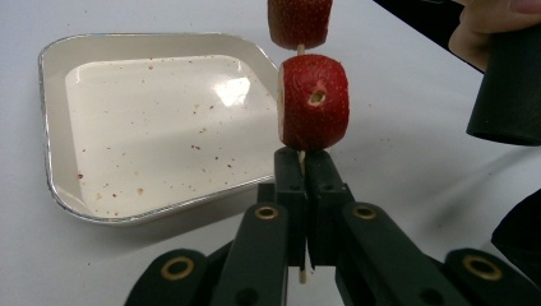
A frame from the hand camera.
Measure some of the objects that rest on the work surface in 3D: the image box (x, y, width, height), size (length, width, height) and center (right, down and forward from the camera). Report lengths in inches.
1. white rectangular tray: [40, 33, 241, 191], [5.9, 5.8, 0.7], [-2.1, -1.2, 7.1] in

